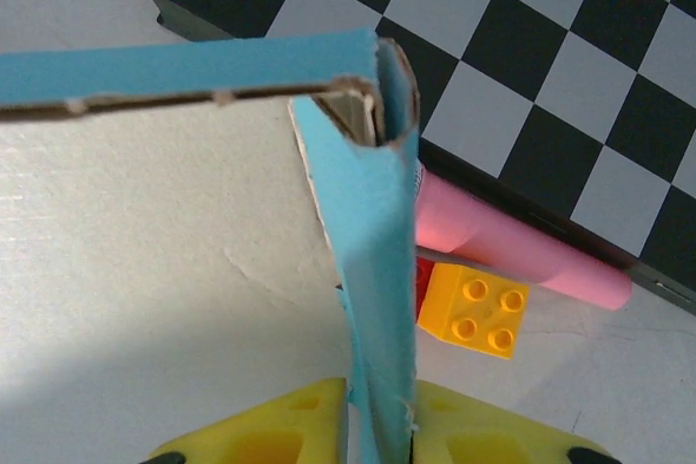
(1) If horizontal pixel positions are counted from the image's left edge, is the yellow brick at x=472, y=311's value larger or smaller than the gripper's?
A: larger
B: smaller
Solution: A
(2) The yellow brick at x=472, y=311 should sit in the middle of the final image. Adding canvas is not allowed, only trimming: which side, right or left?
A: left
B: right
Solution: A
